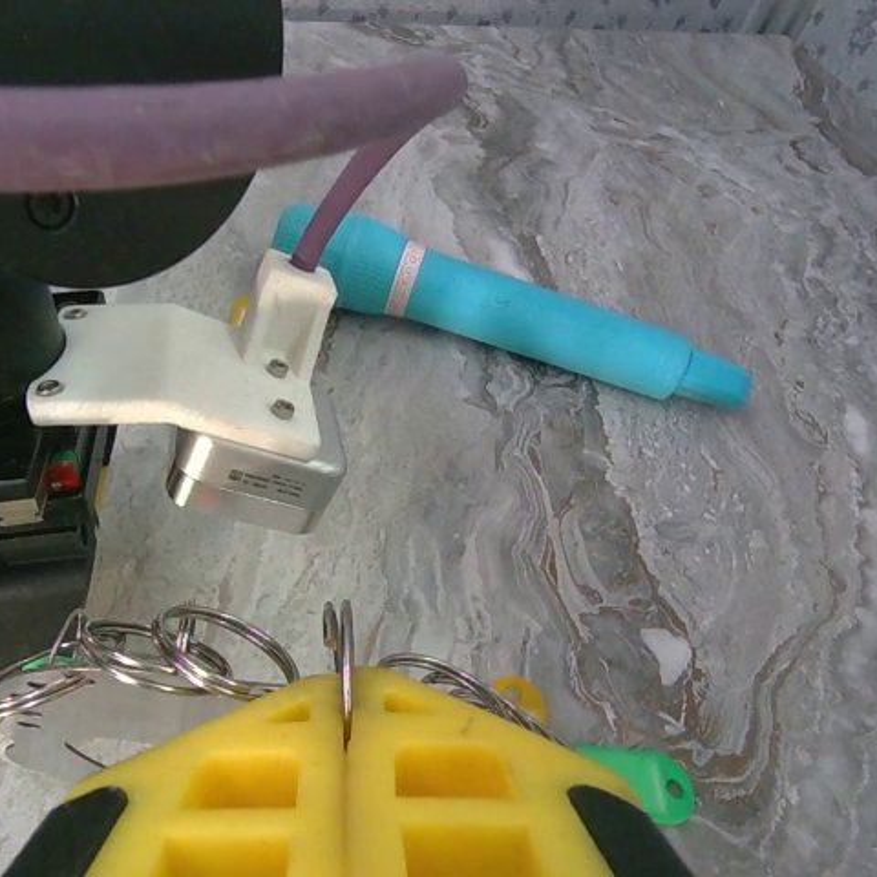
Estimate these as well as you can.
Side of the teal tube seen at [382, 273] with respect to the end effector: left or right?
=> Relative to the gripper, the teal tube seen at [382, 273] is on the right.
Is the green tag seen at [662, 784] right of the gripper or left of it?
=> In this image, the green tag seen at [662, 784] sits on the gripper's right.
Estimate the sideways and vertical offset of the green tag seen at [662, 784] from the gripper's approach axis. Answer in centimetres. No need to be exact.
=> In the gripper's frame, pointing the fingers straight at the green tag seen at [662, 784] calls for a shift of 10 centimetres right and 12 centimetres down.
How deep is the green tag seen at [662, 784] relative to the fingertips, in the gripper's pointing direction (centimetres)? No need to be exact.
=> The green tag seen at [662, 784] lies ahead of the gripper tips, along the gripper axis, by 9 centimetres.
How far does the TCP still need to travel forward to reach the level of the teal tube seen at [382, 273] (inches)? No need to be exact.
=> The forward distance from the fingertips along the approach axis to the teal tube seen at [382, 273] is 10 inches.
